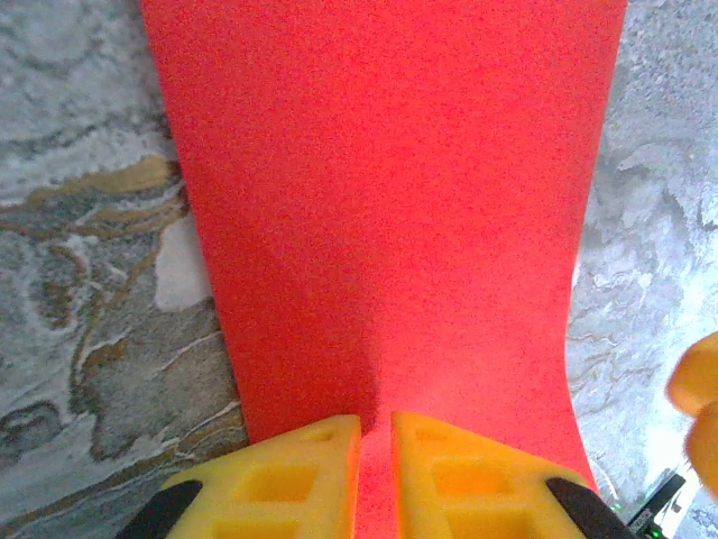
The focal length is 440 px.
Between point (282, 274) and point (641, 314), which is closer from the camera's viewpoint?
point (282, 274)

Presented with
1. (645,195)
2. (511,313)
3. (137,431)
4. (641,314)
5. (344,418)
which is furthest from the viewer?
(641,314)

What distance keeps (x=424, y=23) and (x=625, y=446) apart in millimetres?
274

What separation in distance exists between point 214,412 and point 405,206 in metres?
0.046

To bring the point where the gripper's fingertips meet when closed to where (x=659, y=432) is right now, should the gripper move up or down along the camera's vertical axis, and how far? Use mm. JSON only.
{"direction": "down", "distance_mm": 77}

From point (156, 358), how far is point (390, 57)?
5.4cm

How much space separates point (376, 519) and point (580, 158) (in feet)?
0.327

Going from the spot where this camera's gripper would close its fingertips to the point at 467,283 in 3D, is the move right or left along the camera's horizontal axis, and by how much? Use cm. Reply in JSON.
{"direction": "right", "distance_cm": 2.1}

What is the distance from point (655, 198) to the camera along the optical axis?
0.471ft

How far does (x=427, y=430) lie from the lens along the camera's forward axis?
0.260ft

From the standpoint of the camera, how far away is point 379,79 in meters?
0.064

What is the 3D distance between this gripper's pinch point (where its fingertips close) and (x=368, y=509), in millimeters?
24

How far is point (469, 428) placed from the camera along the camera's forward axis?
0.379ft

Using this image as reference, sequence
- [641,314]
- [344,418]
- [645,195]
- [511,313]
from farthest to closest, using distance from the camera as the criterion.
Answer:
[641,314] > [645,195] > [511,313] > [344,418]

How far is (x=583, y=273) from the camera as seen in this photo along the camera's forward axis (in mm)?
132

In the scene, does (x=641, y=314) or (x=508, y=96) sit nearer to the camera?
(x=508, y=96)

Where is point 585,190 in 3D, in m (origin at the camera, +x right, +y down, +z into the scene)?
(0.056, -0.020, 0.111)

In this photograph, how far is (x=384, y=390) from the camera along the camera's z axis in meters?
0.090

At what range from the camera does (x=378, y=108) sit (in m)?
0.065

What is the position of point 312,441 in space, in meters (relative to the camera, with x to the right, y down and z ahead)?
(-0.009, 0.030, 0.076)

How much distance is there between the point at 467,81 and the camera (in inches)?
2.90

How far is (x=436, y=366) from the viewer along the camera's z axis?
9.8 centimetres

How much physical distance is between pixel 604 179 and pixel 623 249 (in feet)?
0.123

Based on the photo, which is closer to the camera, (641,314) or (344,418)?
(344,418)

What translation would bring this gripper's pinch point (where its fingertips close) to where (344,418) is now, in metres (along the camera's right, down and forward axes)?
(-0.005, -0.007, -0.009)

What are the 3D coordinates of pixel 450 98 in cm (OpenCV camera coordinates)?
(1.4, -2.9, 7.3)

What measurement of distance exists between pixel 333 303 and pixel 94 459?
40 mm
